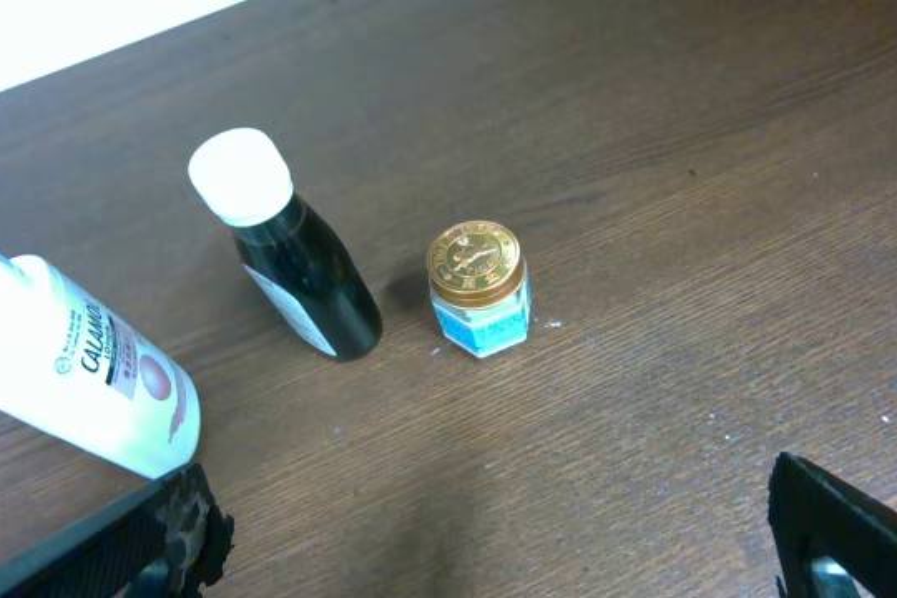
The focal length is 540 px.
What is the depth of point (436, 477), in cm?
22.2
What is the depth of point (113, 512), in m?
0.072
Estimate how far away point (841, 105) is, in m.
0.310
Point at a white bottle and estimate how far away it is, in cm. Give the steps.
Pixel: (50, 359)
Opposite edges: (33, 426), (94, 299)
Apparent span = sqrt((94 - 33)^2 + (426 - 299)^2) = 141 px
Physical span ≈ 4.6 cm
Depth = focal length * physical span / apparent span = 540 * 4.6 / 141 = 17.6 cm
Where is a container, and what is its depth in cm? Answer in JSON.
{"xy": [475, 259], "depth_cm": 21.7}
